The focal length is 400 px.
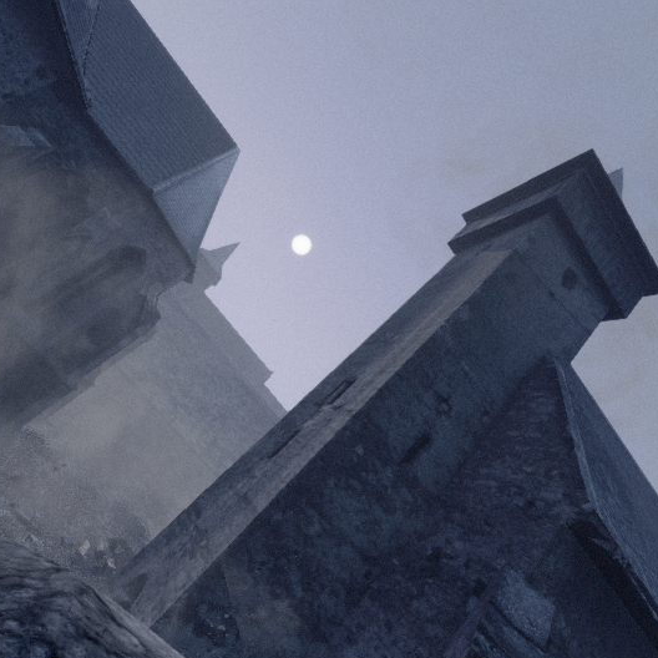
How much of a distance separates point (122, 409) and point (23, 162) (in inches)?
641

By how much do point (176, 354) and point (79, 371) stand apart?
1642cm

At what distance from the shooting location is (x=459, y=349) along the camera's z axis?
836cm

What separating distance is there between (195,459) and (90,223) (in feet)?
58.9

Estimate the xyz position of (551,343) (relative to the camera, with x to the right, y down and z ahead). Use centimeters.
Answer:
(527, 35, 948)

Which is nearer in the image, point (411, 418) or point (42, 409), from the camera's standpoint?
point (411, 418)

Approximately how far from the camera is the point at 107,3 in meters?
14.2

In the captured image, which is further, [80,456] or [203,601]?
[80,456]

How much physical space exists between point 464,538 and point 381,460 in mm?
1813

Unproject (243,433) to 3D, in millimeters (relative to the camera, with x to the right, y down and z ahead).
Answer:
(-6224, 7653, 28948)

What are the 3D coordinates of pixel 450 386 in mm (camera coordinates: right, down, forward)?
(2491, 1197, 8153)

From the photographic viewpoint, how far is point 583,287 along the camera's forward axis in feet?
33.4

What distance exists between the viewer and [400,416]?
7608 millimetres

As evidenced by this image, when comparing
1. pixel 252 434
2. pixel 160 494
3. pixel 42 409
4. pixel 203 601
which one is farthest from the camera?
pixel 252 434

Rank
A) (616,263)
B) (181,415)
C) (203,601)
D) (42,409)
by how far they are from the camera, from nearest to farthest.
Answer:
(203,601) → (616,263) → (42,409) → (181,415)

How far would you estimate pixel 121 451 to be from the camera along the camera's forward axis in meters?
19.2

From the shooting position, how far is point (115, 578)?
812cm

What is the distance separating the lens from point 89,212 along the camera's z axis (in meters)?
11.4

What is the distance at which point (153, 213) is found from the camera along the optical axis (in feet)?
40.1

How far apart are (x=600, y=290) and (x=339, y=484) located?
8.51 m

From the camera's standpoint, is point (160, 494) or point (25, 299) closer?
point (25, 299)

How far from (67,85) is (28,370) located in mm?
7725

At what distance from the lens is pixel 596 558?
220 inches
